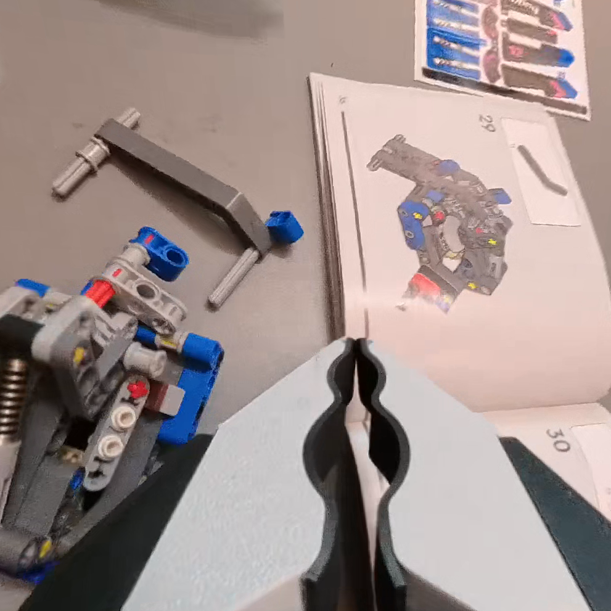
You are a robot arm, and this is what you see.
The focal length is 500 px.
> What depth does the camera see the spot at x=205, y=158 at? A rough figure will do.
19cm
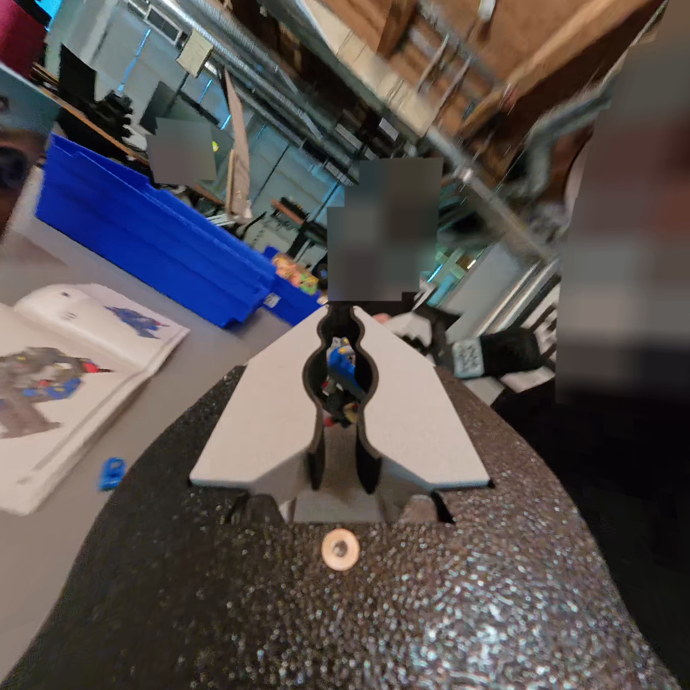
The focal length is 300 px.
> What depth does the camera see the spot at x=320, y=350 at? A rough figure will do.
10cm
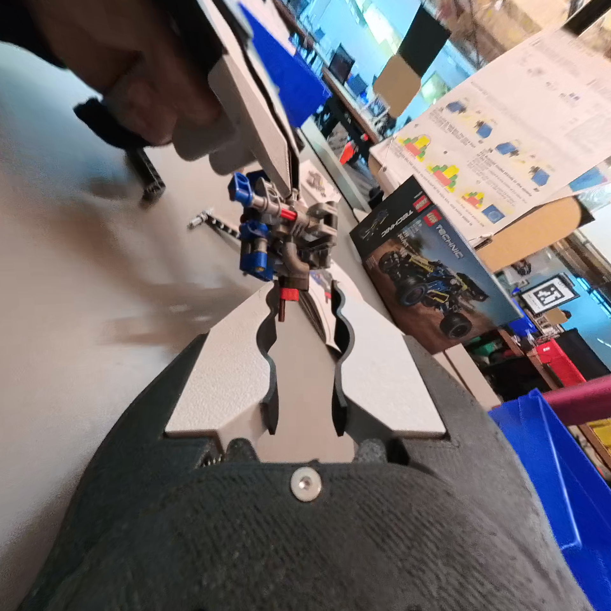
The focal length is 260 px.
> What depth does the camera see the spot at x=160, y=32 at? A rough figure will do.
12cm
